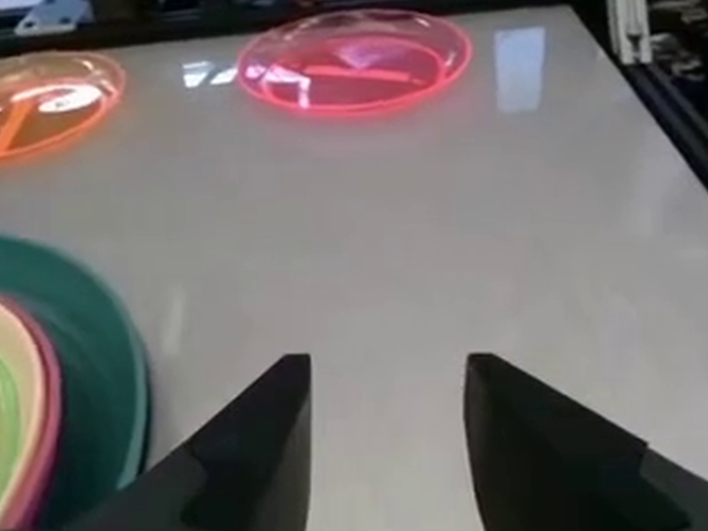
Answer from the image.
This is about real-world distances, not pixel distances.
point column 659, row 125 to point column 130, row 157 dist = 30.5 centimeters.
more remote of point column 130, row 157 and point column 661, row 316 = Point column 130, row 157.
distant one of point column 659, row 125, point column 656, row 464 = Point column 659, row 125.
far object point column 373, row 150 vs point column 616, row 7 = Point column 616, row 7.
